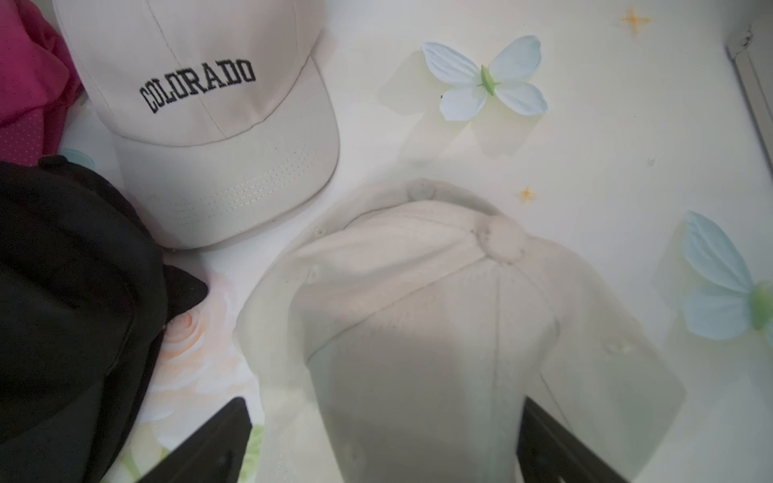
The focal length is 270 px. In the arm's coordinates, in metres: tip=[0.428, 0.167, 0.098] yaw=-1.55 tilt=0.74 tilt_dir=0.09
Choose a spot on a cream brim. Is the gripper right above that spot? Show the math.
Cream brim: at (205, 192)
Going straight down, the gripper lands at: (389, 372)
Offset right in the image ≈ -0.143 m
Offset up in the image ≈ 0.122 m
Image right, in the arm's axes = (cos(yaw), sin(yaw)) = (cos(-1.55), sin(-1.55)) = (0.021, -1.000)
Image up, in the arm's axes = (-sin(yaw), cos(yaw)) = (1.000, 0.021)
Move = offset right · image right + offset up · image up = -0.143 · (0.021, -1.000) + 0.122 · (1.000, 0.021) = (0.119, 0.146) m
Target = tip + move = (0.428, 0.167) + (0.119, 0.146) = (0.547, 0.313) m
Length of the move = √(0.119² + 0.146²) = 0.188 m
Lined up (within 0.02 m)? 0.188 ≥ 0.02, so no
